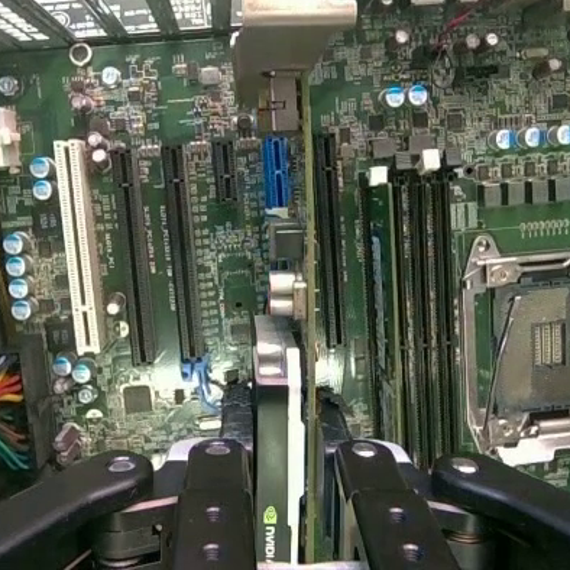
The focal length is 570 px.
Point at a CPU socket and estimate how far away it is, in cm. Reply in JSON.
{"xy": [543, 339], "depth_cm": 25.0}
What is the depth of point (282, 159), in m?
0.230
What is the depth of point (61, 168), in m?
0.223
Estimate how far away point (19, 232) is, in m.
0.235
